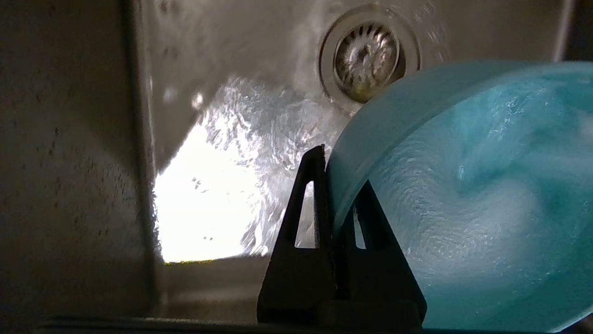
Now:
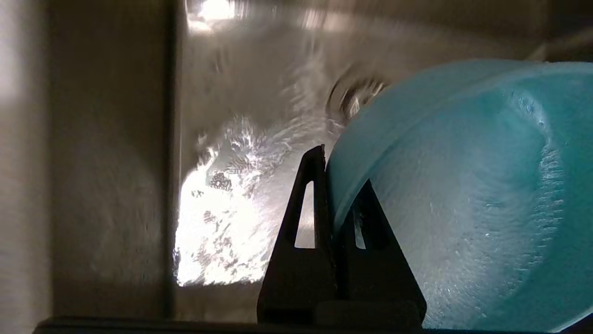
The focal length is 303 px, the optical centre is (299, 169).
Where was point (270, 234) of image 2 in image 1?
[260, 205]
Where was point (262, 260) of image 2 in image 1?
[253, 233]
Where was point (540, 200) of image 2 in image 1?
out of view
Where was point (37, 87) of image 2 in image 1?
out of view
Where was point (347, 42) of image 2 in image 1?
out of view
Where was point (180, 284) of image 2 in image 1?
[165, 261]
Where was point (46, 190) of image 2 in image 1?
out of view
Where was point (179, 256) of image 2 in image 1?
[160, 232]
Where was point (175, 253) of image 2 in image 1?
[156, 229]
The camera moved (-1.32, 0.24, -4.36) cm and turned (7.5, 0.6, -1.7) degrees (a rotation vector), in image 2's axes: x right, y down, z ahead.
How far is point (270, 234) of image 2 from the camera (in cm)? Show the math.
Same point in image 1: (260, 205)
Lens distortion: small
With the camera's turn undone = (260, 205) rotated by (-7.5, -0.6, 1.7) degrees = (254, 245)
Shift in x = 254 - 270 = -16 px
Pixels from centre = 254 - 299 = -45 px
Depth = (focal length * move right - pixels from centre * move ahead) / shift = (303 * (-1.32) - (-45) * (-4.36)) / (-16) = (-399.96 - 196.2) / (-16) = -596.16 / (-16) = 37.3 cm
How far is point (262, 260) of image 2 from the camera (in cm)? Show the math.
Same point in image 1: (253, 233)
Lens distortion: small
With the camera's turn undone = (253, 233) rotated by (-7.5, -0.6, 1.7) degrees = (245, 274)
Shift in x = 245 - 262 = -17 px
Pixels from centre = 245 - 299 = -54 px
Depth = (focal length * move right - pixels from centre * move ahead) / shift = (303 * (-1.32) - (-54) * (-4.36)) / (-17) = (-399.96 - 235.44) / (-17) = -635.4 / (-17) = 37.4 cm
